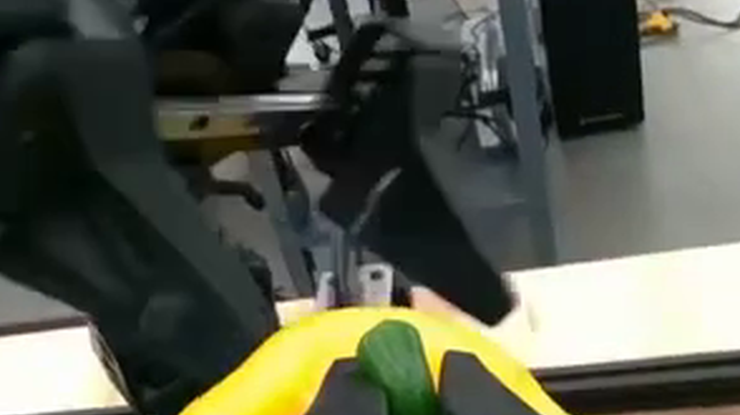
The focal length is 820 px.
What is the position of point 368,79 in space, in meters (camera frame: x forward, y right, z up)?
(0.242, -0.001, 0.037)

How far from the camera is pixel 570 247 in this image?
6.331ft

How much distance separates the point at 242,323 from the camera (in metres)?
0.164

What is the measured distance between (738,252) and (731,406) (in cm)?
14.4

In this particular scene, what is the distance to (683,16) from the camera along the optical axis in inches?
115.73

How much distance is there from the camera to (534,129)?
165.2cm

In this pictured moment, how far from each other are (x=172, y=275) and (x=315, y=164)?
0.095m

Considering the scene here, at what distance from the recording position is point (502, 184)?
1.842 m

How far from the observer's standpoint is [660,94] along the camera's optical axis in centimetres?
250.0

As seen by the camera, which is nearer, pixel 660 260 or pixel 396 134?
pixel 396 134

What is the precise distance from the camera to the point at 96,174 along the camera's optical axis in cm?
15.5

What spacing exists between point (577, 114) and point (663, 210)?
1.484 feet

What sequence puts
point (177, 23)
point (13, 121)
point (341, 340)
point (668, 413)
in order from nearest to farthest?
point (341, 340) < point (13, 121) < point (177, 23) < point (668, 413)

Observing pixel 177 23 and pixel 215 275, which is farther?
pixel 177 23

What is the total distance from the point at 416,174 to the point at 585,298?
303mm

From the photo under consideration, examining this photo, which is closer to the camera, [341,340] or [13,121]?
[341,340]

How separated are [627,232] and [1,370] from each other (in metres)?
1.589

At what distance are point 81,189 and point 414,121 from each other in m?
0.112

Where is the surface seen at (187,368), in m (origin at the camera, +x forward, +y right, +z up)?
(0.170, -0.039, -0.034)

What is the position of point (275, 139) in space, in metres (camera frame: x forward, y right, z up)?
(0.227, -0.027, 0.019)

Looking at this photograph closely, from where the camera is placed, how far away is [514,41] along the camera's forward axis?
5.172 ft

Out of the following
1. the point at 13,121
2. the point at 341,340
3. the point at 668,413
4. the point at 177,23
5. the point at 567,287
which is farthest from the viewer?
the point at 567,287

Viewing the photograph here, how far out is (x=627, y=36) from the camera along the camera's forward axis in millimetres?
2205
